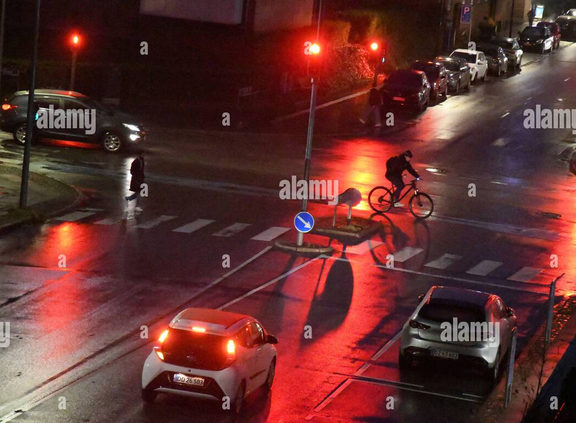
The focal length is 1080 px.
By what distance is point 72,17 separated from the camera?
167 ft

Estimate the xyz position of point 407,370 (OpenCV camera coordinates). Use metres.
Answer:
(1.90, 2.52, 17.03)

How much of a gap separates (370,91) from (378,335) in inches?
1144

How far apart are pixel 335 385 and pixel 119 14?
124 ft

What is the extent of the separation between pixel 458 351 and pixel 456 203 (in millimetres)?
14870

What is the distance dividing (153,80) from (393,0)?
25386mm

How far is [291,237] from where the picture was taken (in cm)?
2588

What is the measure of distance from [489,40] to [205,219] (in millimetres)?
41045

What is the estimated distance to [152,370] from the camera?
46.5 ft

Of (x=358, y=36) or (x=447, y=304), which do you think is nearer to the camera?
(x=447, y=304)

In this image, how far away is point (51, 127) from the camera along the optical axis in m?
35.4

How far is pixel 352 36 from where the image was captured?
58.4m

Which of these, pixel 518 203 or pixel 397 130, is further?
pixel 397 130

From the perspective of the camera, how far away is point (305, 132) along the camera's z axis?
42415mm

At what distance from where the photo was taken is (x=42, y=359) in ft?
52.7

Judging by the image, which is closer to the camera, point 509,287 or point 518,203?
point 509,287

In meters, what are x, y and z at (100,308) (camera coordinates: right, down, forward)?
(-3.29, 1.70, 18.98)

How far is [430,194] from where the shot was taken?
32364 millimetres

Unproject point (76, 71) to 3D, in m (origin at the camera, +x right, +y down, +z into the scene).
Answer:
(-8.92, -5.92, 45.71)

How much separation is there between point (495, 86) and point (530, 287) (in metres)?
35.7

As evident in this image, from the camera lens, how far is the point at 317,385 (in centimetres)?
1584

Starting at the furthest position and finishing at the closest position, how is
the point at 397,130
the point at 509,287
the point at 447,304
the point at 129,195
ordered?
the point at 397,130 > the point at 129,195 > the point at 509,287 > the point at 447,304

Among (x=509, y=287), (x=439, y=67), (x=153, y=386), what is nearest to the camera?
(x=153, y=386)
